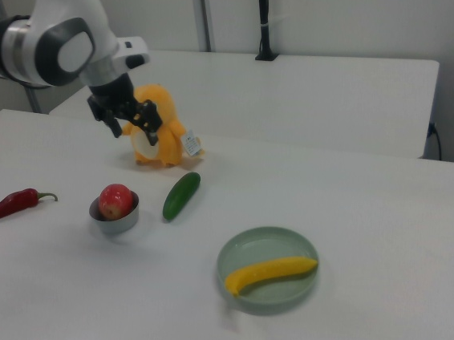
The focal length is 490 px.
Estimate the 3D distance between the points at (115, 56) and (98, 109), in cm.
17.1
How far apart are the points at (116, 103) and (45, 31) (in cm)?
20.3
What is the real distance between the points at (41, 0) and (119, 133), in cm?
34.3
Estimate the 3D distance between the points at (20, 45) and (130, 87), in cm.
22.2
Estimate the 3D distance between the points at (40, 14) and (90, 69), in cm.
12.6
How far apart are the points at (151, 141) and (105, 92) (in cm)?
14.2
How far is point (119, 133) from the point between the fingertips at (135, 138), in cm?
4.3
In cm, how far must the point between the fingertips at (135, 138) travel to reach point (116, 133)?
4.4
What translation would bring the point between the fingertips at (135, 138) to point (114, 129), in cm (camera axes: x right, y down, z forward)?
-4.4, -1.8, 0.4
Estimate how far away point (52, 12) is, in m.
0.71
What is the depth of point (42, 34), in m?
0.70
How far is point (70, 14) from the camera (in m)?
0.73
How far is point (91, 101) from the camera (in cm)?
93.8
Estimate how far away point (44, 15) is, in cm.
71.4
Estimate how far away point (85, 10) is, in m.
0.75
